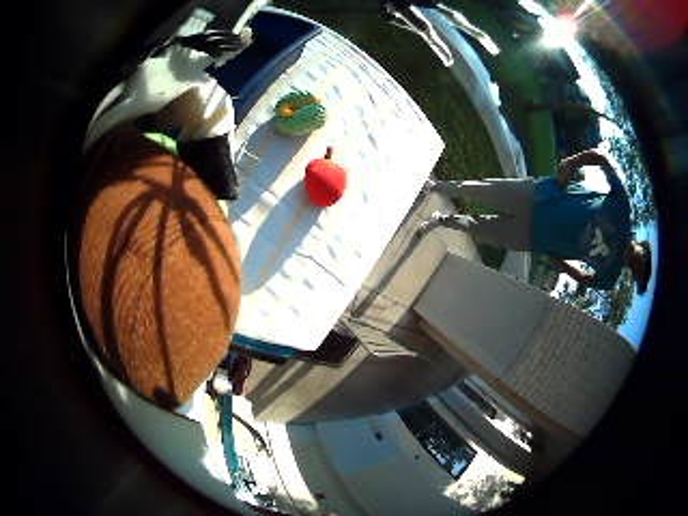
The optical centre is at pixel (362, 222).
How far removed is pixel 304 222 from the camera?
0.991 ft

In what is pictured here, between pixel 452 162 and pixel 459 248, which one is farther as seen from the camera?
pixel 459 248

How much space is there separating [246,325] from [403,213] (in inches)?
18.28

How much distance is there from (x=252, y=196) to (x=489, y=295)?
1759 mm

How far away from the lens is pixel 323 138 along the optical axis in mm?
279

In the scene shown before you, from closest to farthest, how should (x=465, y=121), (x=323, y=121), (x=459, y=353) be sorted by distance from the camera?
(x=323, y=121) → (x=459, y=353) → (x=465, y=121)

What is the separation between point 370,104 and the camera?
0.30 meters

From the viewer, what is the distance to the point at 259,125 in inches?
8.77

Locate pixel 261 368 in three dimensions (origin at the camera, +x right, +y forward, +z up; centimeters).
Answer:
(-90.8, 107.6, -123.1)

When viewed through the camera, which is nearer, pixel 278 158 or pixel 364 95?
pixel 278 158

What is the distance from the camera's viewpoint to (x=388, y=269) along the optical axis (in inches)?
54.29

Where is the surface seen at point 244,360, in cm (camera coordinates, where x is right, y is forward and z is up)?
(-56.1, 55.0, -60.4)

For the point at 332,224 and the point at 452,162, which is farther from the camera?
the point at 452,162

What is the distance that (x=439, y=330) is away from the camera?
1.34m

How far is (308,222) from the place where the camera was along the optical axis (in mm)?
306

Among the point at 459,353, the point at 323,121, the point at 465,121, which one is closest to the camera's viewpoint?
the point at 323,121

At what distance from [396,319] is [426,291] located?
45.5 cm

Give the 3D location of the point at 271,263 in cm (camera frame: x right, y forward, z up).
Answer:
(-16.9, 29.2, -5.1)

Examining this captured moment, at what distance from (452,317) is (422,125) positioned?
1.61m

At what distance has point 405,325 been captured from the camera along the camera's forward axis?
1704 millimetres

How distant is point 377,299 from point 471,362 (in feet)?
3.61

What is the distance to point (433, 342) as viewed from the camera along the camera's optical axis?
7.143ft

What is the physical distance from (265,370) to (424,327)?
69.34 inches
